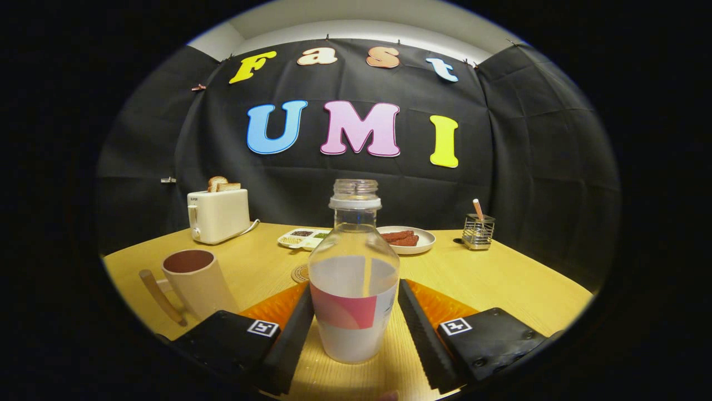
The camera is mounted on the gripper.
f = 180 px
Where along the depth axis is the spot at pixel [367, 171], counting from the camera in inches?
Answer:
29.0 in.
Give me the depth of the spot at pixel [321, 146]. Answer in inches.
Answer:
28.3 in.
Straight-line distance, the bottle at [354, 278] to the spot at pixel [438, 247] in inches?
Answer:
17.3 in.
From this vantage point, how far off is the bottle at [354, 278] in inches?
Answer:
4.0 in.
